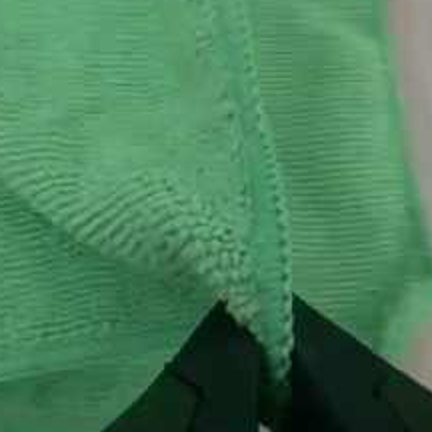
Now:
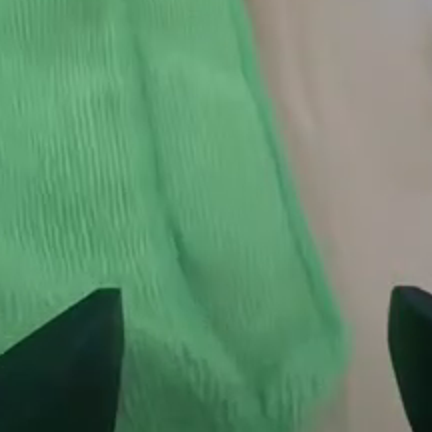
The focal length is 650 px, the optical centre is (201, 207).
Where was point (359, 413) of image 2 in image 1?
out of view
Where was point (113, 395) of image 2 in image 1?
on the gripper
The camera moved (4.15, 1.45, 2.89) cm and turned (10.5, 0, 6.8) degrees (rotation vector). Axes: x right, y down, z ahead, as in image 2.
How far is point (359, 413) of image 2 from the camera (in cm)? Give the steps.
Match in image 1: out of view, so can't triangulate
Depth ~ 14.1 cm
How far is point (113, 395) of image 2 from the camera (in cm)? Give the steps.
Match in image 1: it moves with the camera, so can't triangulate
Depth ~ 9.5 cm
